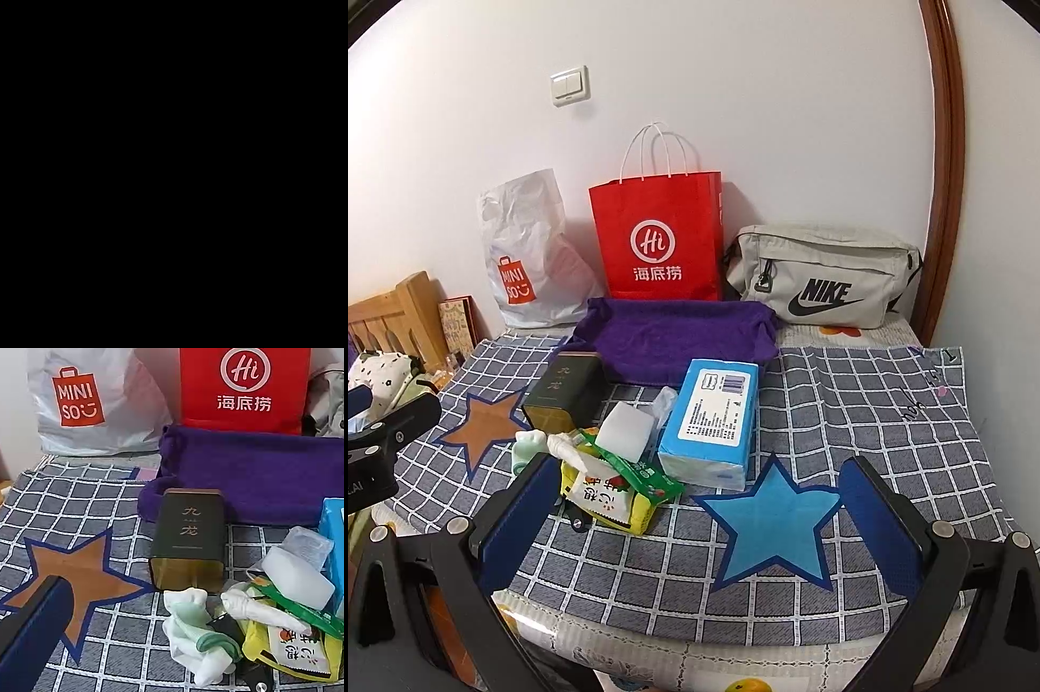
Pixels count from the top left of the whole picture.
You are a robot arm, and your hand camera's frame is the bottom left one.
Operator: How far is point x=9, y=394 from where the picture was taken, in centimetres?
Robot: About 73.2 cm
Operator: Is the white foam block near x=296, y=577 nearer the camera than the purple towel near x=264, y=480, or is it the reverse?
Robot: The white foam block
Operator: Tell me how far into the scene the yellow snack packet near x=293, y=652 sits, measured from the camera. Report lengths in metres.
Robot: About 0.270 m
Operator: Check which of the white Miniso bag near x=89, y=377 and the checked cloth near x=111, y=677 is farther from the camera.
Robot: The white Miniso bag
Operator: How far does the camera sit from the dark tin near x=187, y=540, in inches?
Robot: About 14.1 in
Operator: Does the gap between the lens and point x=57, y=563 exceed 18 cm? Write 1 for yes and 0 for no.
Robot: 1
